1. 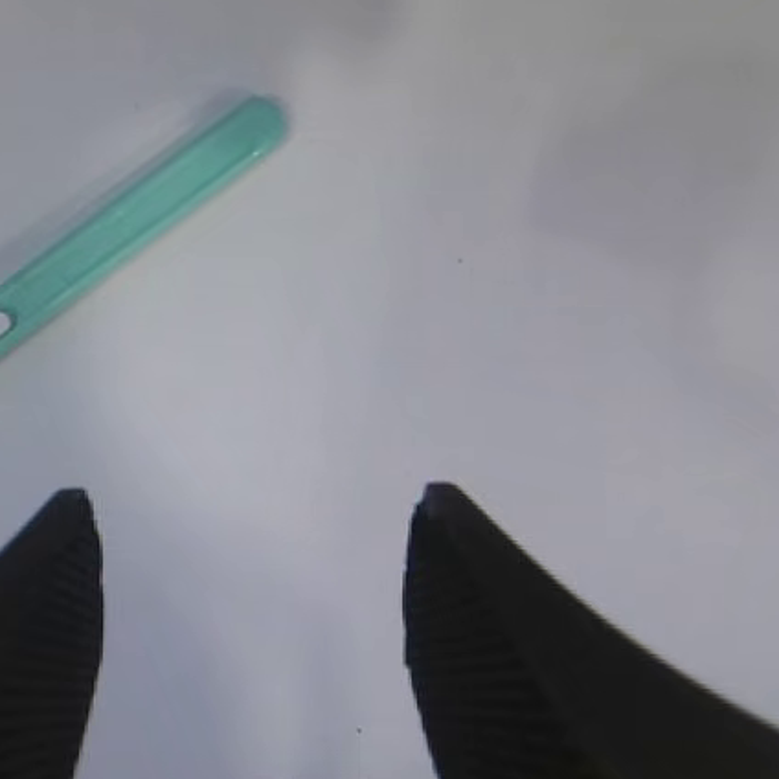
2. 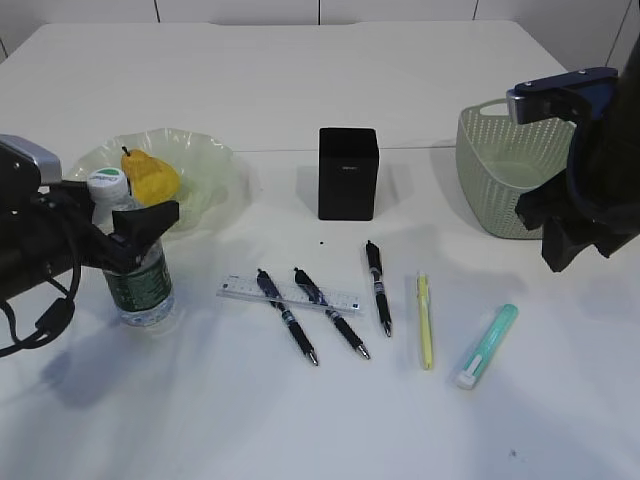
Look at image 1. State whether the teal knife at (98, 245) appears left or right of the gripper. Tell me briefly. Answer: The lateral correction needed for the teal knife at (98, 245) is to the left.
